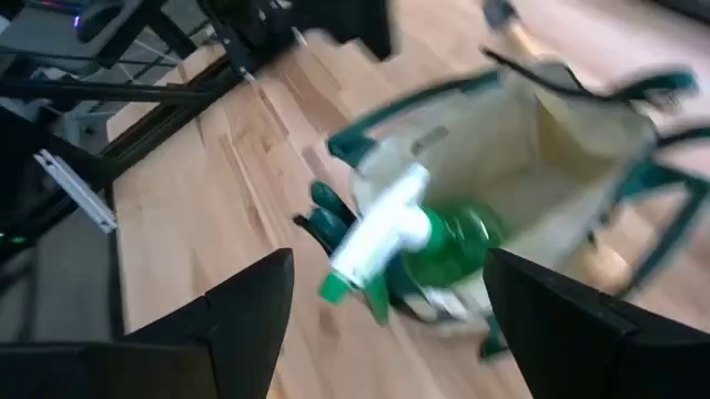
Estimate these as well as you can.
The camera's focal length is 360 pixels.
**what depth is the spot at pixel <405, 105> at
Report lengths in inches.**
It's 10.6 inches away.

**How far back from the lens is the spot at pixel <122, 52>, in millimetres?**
The camera is 826 millimetres from the spot at pixel <122, 52>.

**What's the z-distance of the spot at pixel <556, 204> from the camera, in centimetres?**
The spot at pixel <556, 204> sits about 32.4 centimetres away.

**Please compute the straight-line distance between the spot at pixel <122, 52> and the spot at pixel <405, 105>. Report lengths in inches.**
About 33.8 inches.

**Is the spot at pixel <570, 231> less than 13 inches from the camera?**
yes

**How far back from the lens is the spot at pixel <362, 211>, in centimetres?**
It's 23.3 centimetres away.

